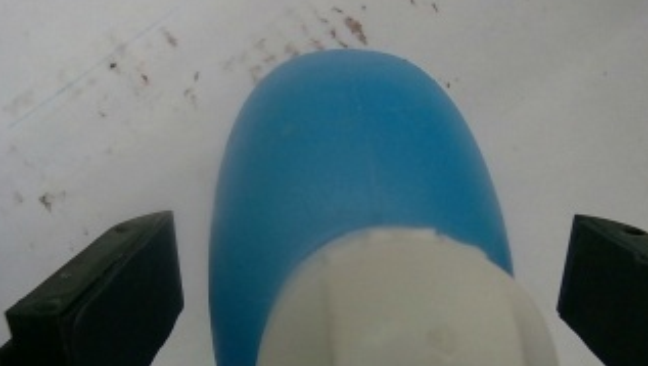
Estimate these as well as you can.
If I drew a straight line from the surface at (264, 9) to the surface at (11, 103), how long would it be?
13.6 cm
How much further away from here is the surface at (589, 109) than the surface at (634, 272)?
16.9 cm
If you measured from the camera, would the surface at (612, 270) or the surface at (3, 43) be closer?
the surface at (612, 270)
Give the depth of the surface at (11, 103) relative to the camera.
22.3 cm
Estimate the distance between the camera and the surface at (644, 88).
24.7 cm
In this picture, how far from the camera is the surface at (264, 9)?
23.3 cm
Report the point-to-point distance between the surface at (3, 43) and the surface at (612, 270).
27.1 cm
